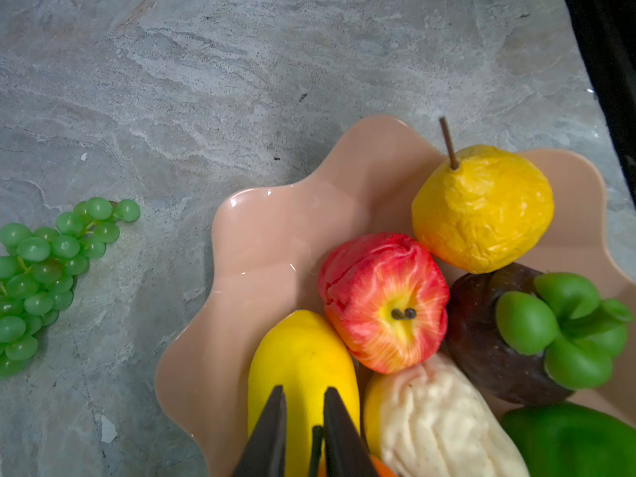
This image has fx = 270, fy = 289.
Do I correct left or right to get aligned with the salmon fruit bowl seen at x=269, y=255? The salmon fruit bowl seen at x=269, y=255? left.
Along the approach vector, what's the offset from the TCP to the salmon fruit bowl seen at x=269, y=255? Around 0.097 m to go.
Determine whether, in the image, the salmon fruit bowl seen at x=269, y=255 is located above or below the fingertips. In the image, the salmon fruit bowl seen at x=269, y=255 is above the fingertips.
